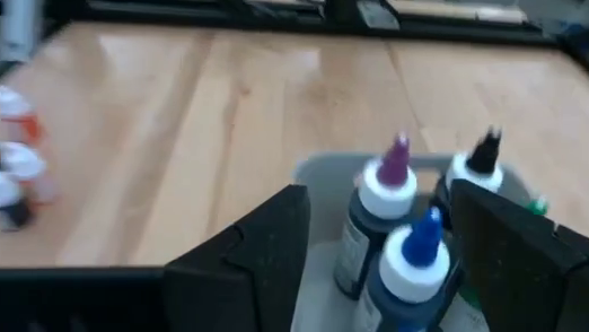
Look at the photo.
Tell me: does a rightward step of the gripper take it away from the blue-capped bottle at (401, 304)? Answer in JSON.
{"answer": false}
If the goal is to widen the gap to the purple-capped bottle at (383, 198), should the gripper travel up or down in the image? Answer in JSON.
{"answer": "up"}
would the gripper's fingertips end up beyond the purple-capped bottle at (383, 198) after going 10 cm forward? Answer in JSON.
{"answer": true}
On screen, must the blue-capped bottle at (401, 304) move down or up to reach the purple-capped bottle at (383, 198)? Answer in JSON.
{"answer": "up"}
